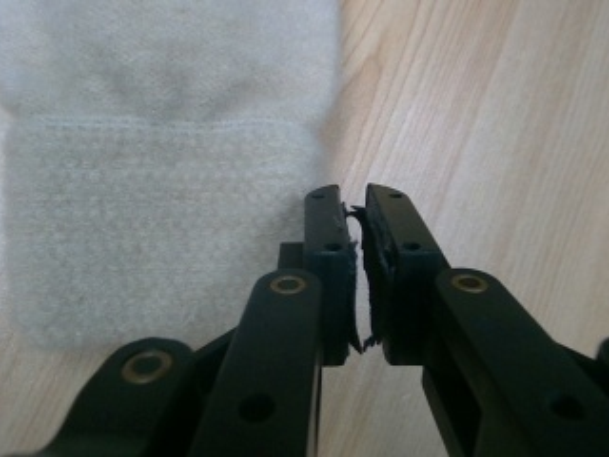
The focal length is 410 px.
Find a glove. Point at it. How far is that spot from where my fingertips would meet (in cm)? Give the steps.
Where the fingertips would meet: pixel (343, 210), depth ≈ 10.8 cm
Glove: pixel (166, 94), depth ≈ 10.7 cm
Forward = object depth − fingertip depth = 10.7 − 10.8 = -0.1 cm
Right of the fingertips ≈ -4.6 cm
Down from the fingertips ≈ -3.0 cm
Straight-line distance = √(forward² + right² + down²) = √((-0.1)² + (-4.6)² + (-3.0)²) = 5.5 cm
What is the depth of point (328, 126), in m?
0.126
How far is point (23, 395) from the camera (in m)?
0.102
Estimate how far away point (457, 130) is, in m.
0.136
